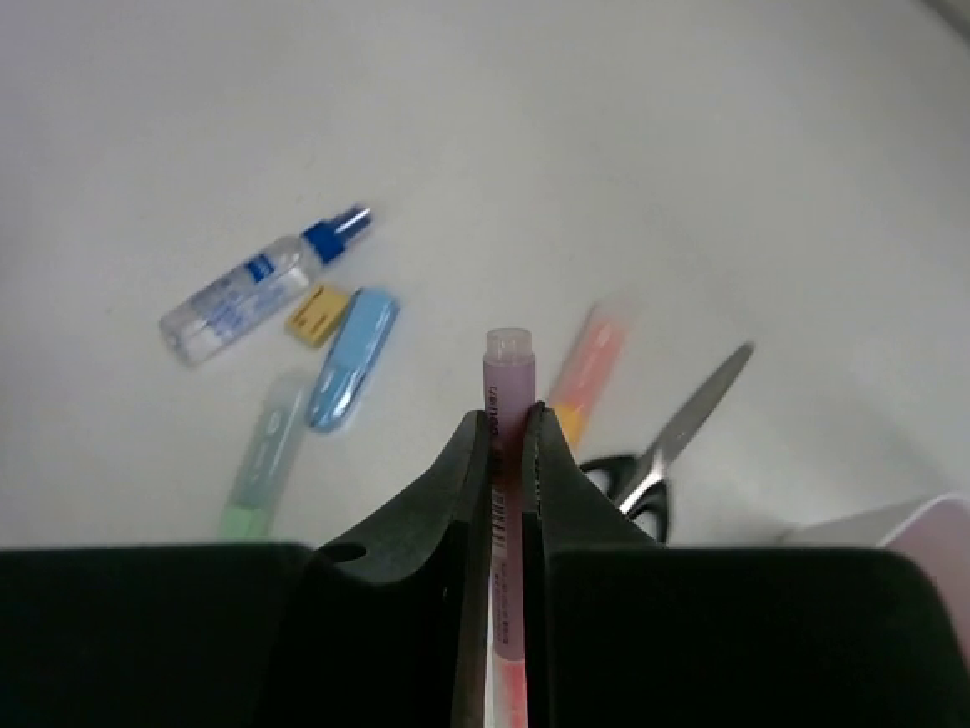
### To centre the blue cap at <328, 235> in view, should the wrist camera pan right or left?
Left

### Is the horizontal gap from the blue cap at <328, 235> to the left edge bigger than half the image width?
No

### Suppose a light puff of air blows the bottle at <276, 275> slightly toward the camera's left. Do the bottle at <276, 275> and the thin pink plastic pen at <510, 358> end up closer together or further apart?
Further apart

